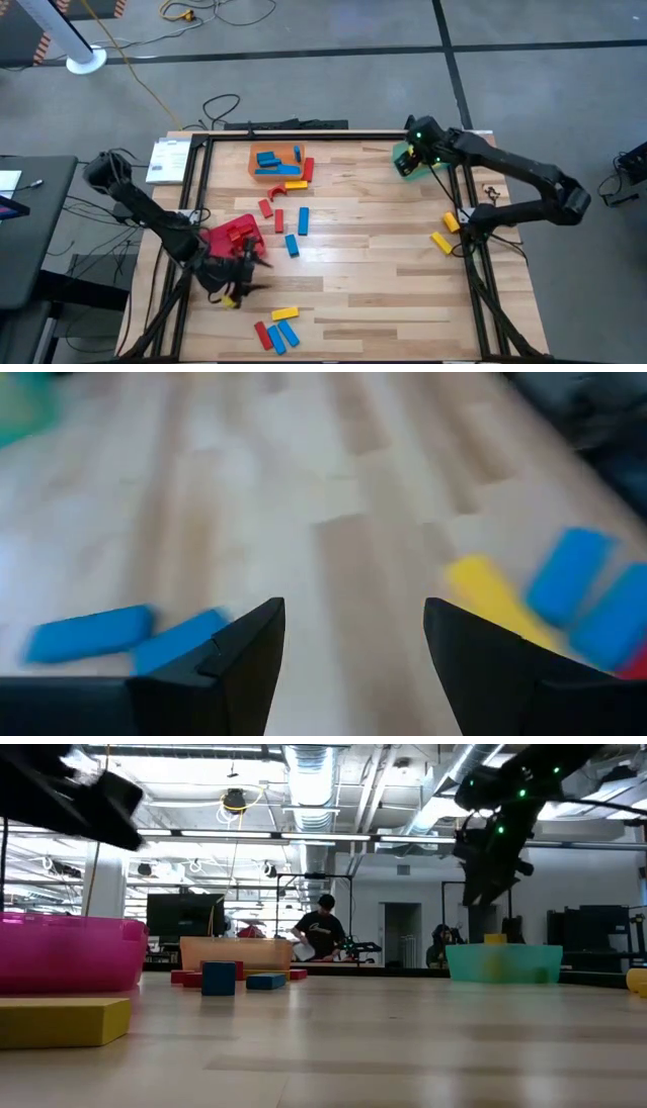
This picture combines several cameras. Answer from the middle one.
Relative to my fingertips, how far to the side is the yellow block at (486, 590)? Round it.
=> right 9cm
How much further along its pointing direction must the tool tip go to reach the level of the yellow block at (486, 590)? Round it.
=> around 9cm
